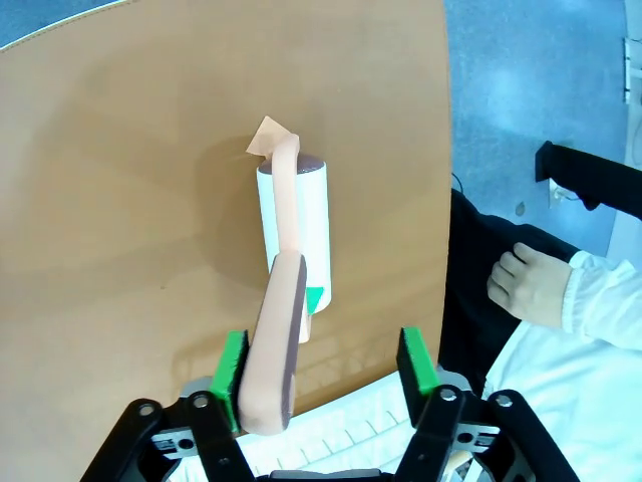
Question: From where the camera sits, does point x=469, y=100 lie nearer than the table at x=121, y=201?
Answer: No.

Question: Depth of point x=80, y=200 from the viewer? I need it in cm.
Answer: In camera coordinates, point x=80, y=200 has a depth of 19.4 centimetres.

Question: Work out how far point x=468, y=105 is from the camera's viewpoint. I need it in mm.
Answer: Relative to the camera, point x=468, y=105 sits at a depth of 1217 millimetres.

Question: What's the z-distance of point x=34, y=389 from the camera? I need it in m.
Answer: The depth of point x=34, y=389 is 0.221 metres.

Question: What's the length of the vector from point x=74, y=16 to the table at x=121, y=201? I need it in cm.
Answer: The table at x=121, y=201 lies at a distance from point x=74, y=16 of about 12.3 centimetres.

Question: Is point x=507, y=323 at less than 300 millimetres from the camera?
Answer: No.

